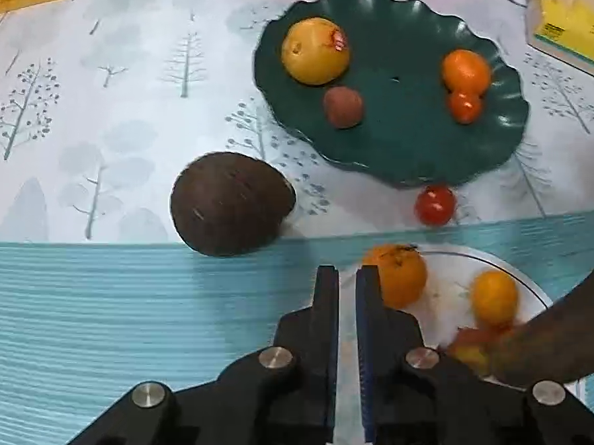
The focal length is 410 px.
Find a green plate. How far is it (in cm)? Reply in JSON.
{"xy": [395, 152], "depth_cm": 30.1}
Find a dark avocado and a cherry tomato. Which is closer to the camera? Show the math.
Dark avocado: pixel (231, 203), depth ≈ 19.9 cm
Cherry tomato: pixel (436, 205), depth ≈ 26.2 cm
Comparison: 19.9 < 26.2
Closer to the camera: dark avocado
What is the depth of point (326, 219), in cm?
26.9
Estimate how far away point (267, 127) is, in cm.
30.8
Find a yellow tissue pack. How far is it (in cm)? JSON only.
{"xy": [580, 26], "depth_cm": 40.3}
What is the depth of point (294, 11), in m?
0.363
